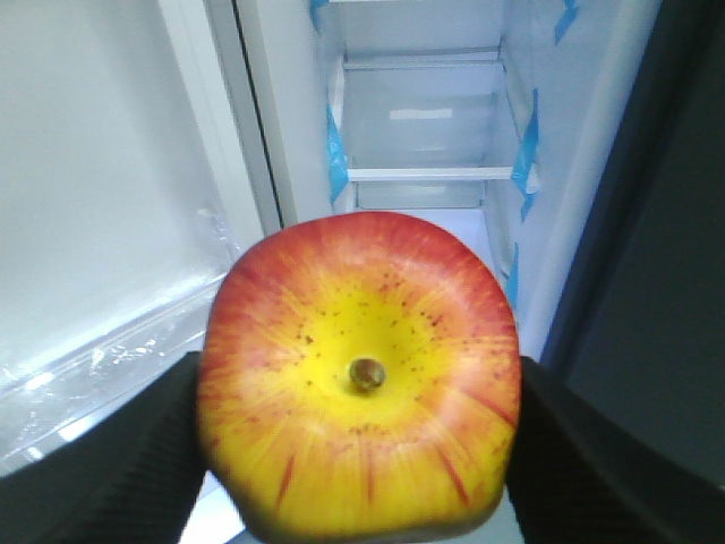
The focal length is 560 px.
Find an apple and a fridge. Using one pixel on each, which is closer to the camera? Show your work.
Apple: pixel (359, 374), depth ≈ 9.6 cm
Fridge: pixel (421, 125), depth ≈ 110.9 cm
Compare the depths: 9.6 < 110.9
Answer: apple
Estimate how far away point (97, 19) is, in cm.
38.5
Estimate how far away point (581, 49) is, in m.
0.596
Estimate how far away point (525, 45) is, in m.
0.828
